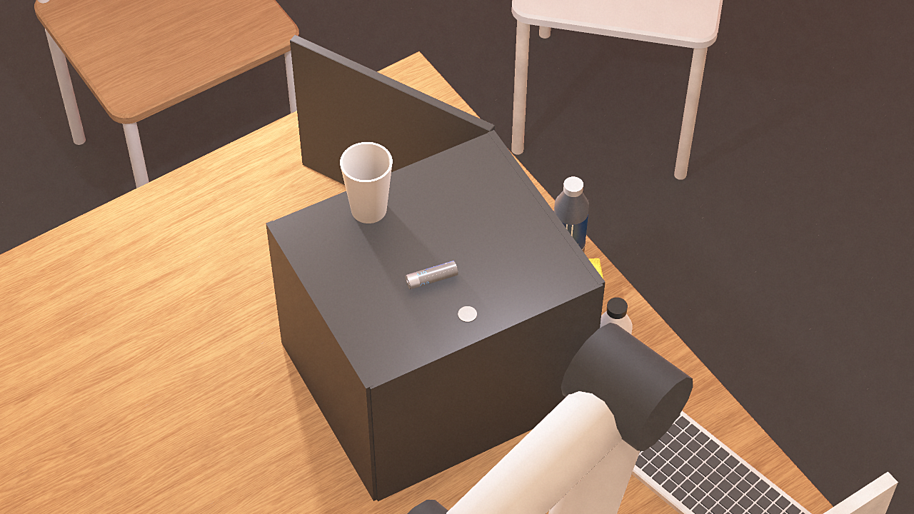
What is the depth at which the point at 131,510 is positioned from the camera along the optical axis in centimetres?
257.7

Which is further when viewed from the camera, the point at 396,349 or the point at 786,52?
the point at 786,52

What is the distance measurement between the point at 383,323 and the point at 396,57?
2.00 m

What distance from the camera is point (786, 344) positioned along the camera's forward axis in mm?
3823

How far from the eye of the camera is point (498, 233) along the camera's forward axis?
250.6 centimetres

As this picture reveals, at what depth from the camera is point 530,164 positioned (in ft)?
13.53

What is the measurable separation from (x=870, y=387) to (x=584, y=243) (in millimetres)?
1178

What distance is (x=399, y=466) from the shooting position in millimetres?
2542

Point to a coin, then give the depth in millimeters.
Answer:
[467, 314], 2419 millimeters

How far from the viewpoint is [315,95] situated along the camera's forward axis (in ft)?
9.19

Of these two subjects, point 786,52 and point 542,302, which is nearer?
point 542,302

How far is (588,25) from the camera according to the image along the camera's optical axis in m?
3.76

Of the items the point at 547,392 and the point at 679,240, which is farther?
the point at 679,240

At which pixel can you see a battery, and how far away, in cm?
[431,275], 243.8 cm

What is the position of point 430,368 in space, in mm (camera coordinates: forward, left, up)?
(2386, 36, -149)

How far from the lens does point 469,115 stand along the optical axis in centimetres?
263.9

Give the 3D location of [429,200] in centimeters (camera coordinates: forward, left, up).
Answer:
(254.2, 3.9, 8.1)

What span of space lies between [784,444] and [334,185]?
4.086ft

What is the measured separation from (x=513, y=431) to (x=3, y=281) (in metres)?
0.85
